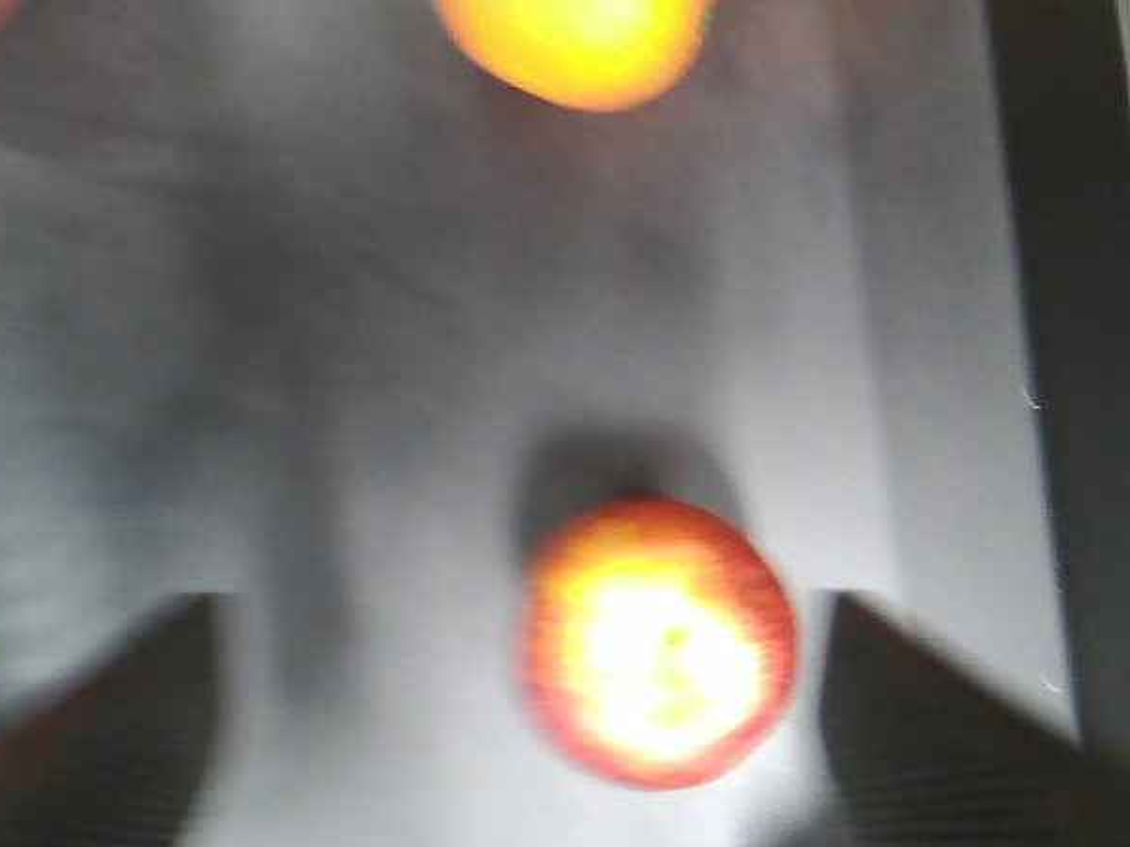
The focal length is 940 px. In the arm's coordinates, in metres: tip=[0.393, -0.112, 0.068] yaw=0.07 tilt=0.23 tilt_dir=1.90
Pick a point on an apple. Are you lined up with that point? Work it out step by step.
Apple: pixel (661, 640)
Going straight down, the gripper lands at: (541, 456)
Gap right in the picture ≈ 0.028 m
Gap up in the picture ≈ -0.027 m
Picture right, in the arm's axes = (cos(yaw), sin(yaw)) = (cos(0.07), sin(0.07)) = (0.998, 0.070)
Picture up, in the arm's axes = (-sin(yaw), cos(yaw)) = (-0.070, 0.998)
Move = gap right × picture right + gap up × picture up = 0.028 × (0.998, 0.070) + (-0.027) × (-0.070, 0.998) = (0.030, -0.025) m
Target = tip + move = (0.393, -0.112) + (0.030, -0.025) = (0.423, -0.137) m
Distance to move = √(0.030² + (-0.025)²) = 0.039 m
Lined up (within 0.02 m)? 0.039 ≥ 0.02, so no
